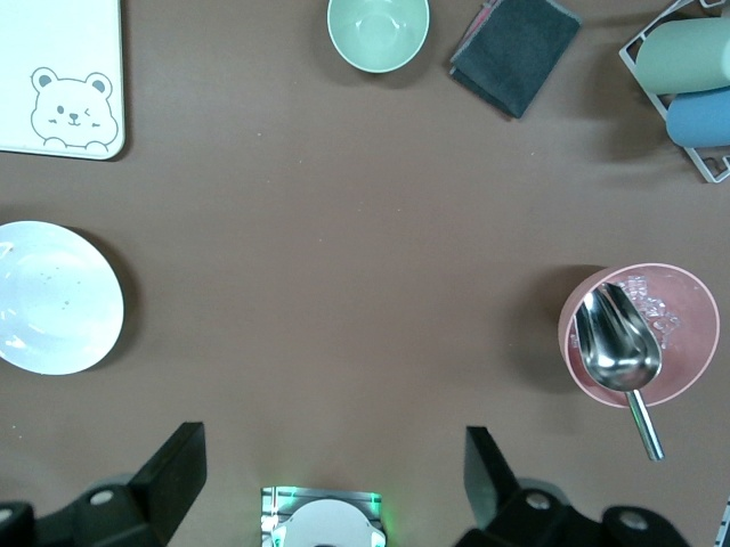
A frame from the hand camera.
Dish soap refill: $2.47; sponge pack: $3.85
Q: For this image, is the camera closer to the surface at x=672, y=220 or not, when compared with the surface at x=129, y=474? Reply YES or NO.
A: YES
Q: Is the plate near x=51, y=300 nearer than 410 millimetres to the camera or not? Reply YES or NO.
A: NO
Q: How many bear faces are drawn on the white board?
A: Just one
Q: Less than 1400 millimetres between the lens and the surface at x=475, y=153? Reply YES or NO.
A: YES
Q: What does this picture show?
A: It shows a tabletop seen from above with dishes, a cloth and a rack around its edges, and a robot gripper at the bottom.
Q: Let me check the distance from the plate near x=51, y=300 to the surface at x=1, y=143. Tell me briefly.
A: Looks like 224 millimetres.
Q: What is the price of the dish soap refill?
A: The dish soap refill costs $2.47.
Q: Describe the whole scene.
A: Several kitchen items are spread around the edges of a plain brownish-grey surface, including bowls, a white plate, a folded dark cloth, a white board with a bear drawing, and a rack holding a green and a blue item. A metal spoon or scoop rests in a pink bowl that has some clear pieces in it. Black gripper parts and a white device show along the bottom edge.
